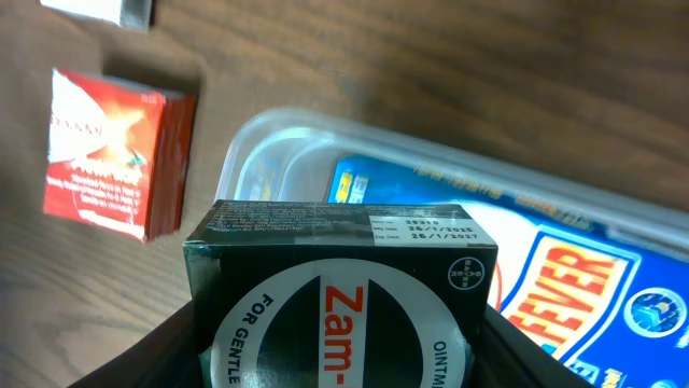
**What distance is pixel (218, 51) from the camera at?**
Approx. 204 millimeters.

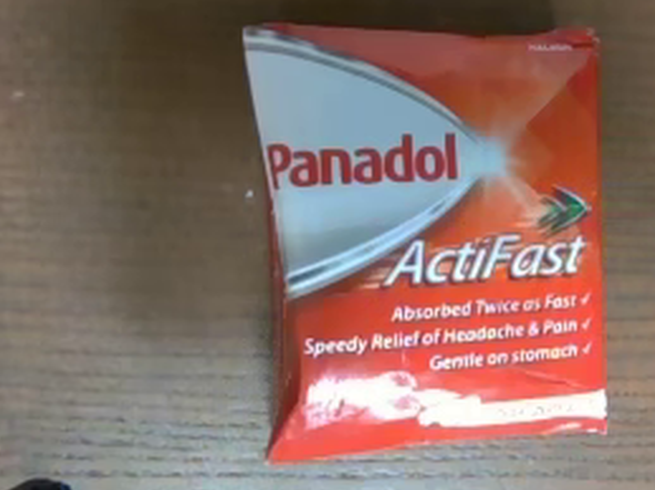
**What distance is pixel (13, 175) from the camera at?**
Approx. 188 millimeters.

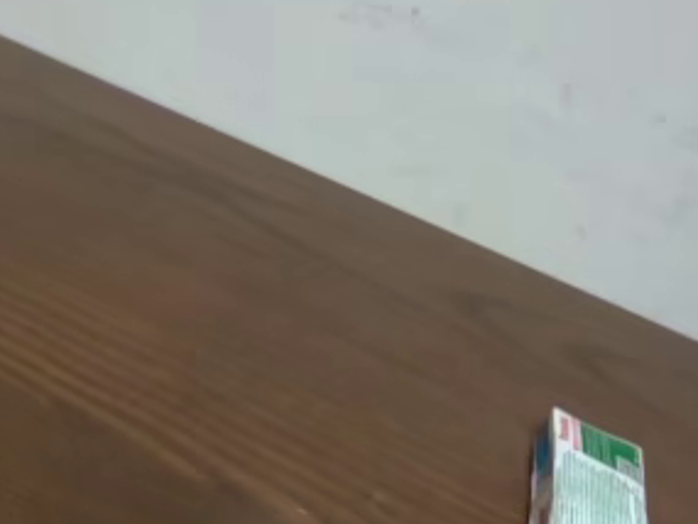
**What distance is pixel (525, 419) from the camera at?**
Approx. 443 millimeters.

